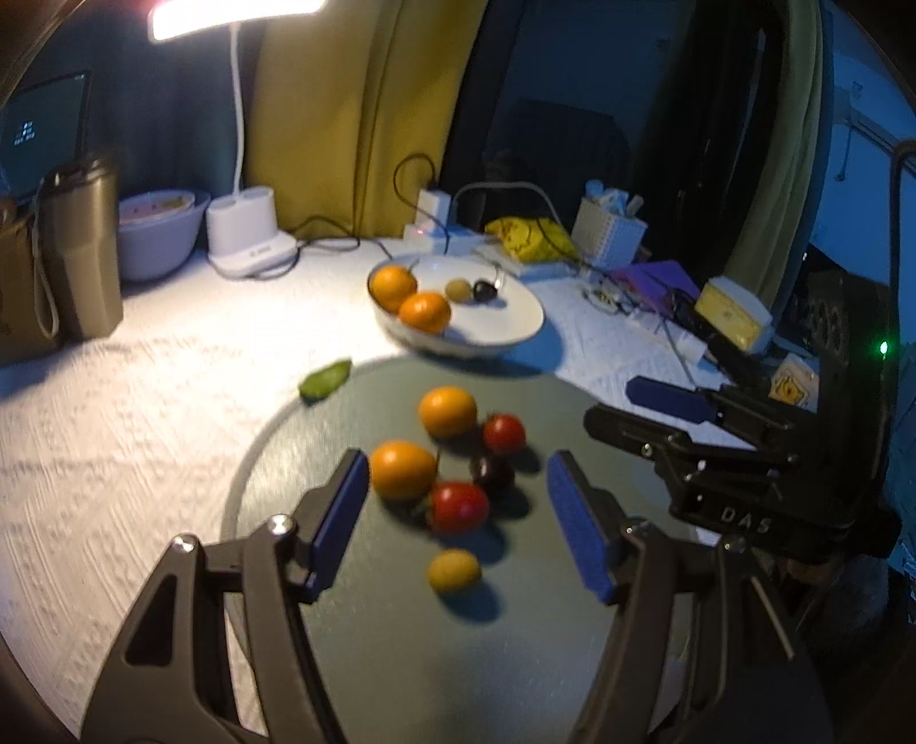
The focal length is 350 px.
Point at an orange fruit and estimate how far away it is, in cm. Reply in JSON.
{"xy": [402, 470], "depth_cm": 17.0}
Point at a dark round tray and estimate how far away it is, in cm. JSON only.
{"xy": [573, 412], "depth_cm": 27.6}
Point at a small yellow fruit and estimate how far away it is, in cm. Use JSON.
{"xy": [454, 570], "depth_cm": 14.2}
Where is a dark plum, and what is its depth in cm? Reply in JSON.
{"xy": [493, 473], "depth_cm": 19.1}
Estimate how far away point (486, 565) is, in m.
0.166
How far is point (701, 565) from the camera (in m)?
0.060
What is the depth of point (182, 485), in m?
0.150
